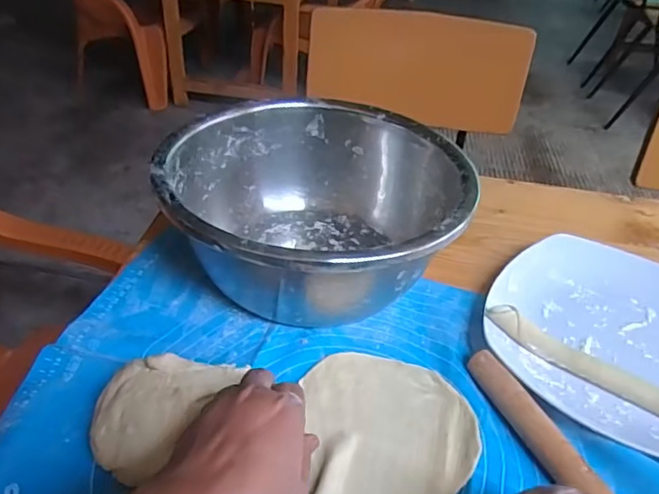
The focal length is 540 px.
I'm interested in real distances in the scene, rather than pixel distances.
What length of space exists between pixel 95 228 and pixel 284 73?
3.004ft

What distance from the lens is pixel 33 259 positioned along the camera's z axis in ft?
5.067

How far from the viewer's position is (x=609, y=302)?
507mm

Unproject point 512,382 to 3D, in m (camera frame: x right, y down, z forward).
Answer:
(0.136, 0.101, 0.400)

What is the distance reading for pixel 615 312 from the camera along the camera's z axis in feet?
1.632

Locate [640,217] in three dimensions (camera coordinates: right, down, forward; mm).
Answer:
(362, -34, 642)

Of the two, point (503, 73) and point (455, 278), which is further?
point (503, 73)

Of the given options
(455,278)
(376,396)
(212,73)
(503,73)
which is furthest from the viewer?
(212,73)

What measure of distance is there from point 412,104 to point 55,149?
4.622 feet

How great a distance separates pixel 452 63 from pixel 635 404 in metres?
0.776

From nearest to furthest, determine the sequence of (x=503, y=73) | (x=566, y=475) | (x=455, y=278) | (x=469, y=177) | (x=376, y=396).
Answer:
(x=566, y=475) → (x=376, y=396) → (x=469, y=177) → (x=455, y=278) → (x=503, y=73)

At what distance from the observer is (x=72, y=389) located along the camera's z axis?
39.5 centimetres

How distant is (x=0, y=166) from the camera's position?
70.02 inches

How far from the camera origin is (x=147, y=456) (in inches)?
13.08

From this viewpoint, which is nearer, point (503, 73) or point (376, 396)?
point (376, 396)

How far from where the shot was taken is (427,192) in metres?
0.493

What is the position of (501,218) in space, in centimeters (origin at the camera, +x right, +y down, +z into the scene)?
(19.5, -3.1, 62.4)

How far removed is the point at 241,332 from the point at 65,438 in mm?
153

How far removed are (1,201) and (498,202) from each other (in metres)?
1.524

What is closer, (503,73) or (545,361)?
(545,361)

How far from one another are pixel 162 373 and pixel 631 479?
32.9cm

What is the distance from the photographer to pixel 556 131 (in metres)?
2.317

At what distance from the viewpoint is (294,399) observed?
319 millimetres
